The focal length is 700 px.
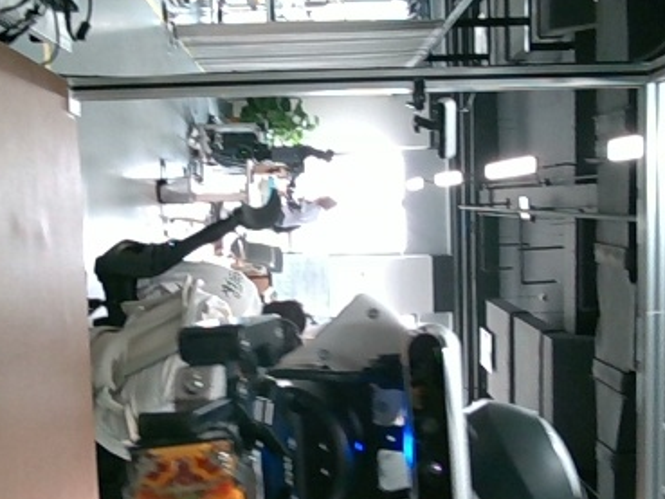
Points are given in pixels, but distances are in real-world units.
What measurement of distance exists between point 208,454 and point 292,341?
0.416ft

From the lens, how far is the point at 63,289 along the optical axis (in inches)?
52.60

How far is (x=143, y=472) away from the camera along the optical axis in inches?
9.95

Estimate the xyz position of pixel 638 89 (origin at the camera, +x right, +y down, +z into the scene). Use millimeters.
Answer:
(629, -329, 1471)

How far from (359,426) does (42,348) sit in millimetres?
1030

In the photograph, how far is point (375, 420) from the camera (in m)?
0.33

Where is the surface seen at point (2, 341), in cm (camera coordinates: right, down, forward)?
(-50.9, 14.2, 104.9)

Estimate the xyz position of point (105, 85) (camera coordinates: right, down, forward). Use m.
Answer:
(-0.464, -0.334, 1.417)

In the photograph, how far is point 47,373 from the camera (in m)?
1.23

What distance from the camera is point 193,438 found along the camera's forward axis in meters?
0.26

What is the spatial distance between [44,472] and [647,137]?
4.387 feet

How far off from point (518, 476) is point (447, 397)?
13.3cm

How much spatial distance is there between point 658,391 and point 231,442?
144.4 cm

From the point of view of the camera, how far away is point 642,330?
1508 millimetres

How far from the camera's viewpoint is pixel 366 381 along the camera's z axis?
0.34 meters

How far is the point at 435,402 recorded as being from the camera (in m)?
0.32

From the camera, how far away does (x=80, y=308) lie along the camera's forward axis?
4.701 feet
